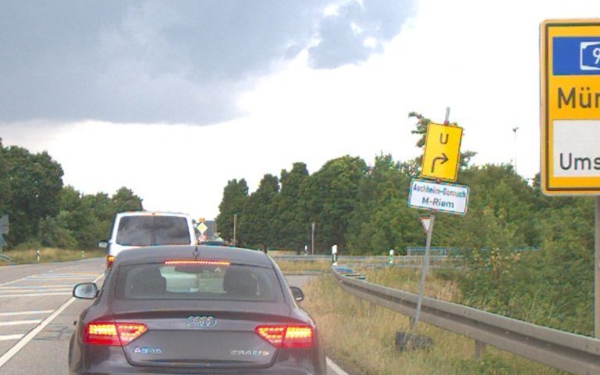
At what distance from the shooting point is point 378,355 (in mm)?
14151

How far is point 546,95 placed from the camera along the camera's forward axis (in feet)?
38.0

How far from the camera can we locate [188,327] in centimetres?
793

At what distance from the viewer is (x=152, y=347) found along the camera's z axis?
7.95 m

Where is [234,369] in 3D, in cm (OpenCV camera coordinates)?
(-41, 109, 793)

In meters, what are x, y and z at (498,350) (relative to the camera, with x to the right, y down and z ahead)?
(2.17, 1.72, 14.16)

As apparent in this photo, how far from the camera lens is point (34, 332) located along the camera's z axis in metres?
19.3

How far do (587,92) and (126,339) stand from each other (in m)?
5.38

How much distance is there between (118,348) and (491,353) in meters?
5.84

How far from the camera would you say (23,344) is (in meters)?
17.1

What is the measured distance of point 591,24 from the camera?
457 inches

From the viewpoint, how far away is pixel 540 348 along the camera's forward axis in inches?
438

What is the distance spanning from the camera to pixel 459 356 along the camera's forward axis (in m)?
13.6

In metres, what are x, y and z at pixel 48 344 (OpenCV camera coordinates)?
(-3.50, 2.09, 17.28)
